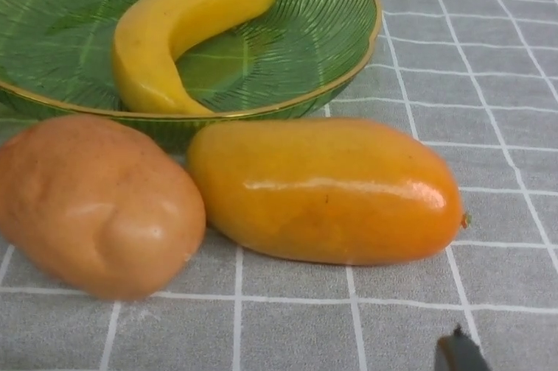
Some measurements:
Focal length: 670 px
Say the depth of the potato. Tell me briefly. The camera is 236mm from the potato.
How wide does the hand have to open to take the potato? Tell me briefly. Around 84mm, I'd say.
In terms of distance to the camera, which is greater: the mango or the green plate? Tell me briefly. The green plate lies farther out.
